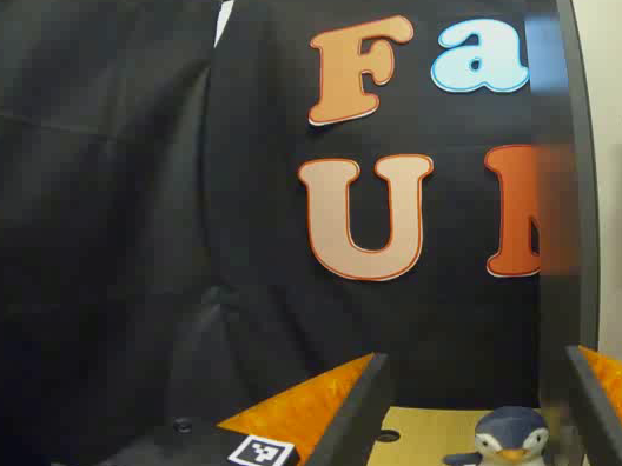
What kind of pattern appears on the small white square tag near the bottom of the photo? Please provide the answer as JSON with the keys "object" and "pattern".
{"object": "square tag", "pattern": "black-and-white blocks"}
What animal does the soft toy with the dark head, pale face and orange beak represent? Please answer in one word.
Penguin
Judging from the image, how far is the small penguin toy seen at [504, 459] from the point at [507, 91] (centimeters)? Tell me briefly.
Roughly 76.6 cm in a straight line.
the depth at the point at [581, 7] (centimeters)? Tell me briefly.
The depth is 22.2 cm.
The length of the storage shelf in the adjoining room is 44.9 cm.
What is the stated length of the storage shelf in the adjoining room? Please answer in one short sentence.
The stated length of the storage shelf is 44.9 cm.
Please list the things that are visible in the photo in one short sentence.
The photo shows cut-out letters on a dark backdrop, a plush toy, a yellow surface, and parts of a gripper with orange pieces and a black-and-white marker.
